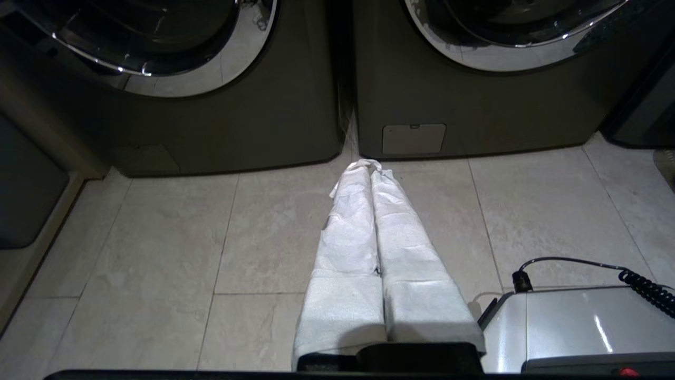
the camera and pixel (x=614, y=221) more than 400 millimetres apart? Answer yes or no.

Yes

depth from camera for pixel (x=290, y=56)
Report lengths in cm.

Estimated at 75.6 centimetres.

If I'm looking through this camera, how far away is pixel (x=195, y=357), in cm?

About 79.4 centimetres.

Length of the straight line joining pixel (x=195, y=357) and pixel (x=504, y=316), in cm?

Close to 66.5 centimetres.

